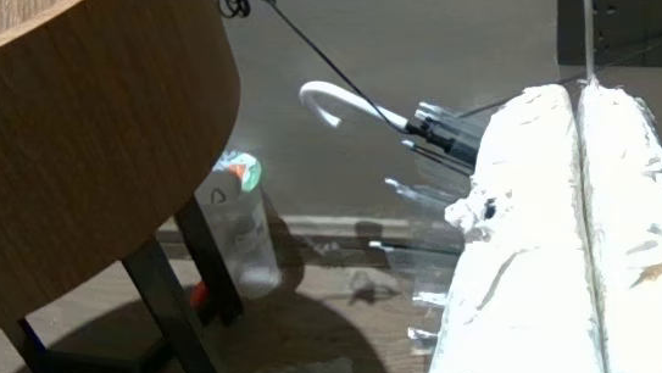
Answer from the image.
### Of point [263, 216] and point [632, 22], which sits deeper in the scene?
Point [263, 216] is further.

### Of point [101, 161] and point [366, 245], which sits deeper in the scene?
Point [366, 245] is further.

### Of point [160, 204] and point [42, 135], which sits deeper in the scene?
Point [160, 204] is further.

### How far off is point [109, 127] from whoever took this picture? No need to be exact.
That's 48 centimetres.

